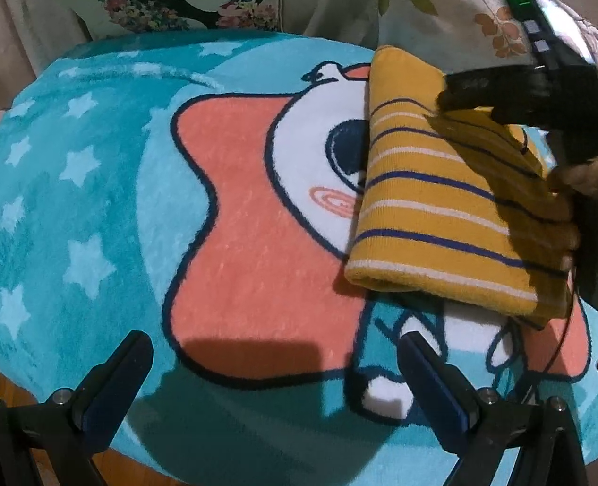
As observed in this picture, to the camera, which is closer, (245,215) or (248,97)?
(245,215)

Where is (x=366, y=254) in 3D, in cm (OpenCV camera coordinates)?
(3.9, 0.6, 16.6)

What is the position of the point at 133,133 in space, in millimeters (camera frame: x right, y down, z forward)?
(-167, -113, 247)

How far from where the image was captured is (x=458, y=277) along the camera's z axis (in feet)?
0.52

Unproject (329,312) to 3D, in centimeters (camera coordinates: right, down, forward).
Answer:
(2.2, 4.7, 19.4)

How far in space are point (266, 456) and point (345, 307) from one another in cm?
11.6

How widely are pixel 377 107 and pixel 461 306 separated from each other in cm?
17.8

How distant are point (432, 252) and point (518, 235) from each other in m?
0.08

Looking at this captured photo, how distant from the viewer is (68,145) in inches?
9.43

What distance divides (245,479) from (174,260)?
0.17 meters

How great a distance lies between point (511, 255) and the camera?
0.16 meters

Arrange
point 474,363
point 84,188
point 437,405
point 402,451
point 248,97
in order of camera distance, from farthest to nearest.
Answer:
point 248,97 → point 84,188 → point 474,363 → point 402,451 → point 437,405

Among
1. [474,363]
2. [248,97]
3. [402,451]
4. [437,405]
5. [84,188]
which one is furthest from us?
[248,97]

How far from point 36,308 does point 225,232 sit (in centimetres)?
18.8

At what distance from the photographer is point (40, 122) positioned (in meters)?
0.25

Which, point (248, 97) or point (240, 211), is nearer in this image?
point (240, 211)

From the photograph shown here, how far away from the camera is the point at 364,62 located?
31.7 centimetres

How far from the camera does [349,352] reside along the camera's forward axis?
18.4cm

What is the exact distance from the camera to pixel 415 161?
178 millimetres

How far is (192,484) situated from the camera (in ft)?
0.45

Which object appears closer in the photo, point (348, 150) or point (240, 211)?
point (240, 211)

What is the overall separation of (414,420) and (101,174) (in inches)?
13.31

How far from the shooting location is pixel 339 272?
20.6 centimetres
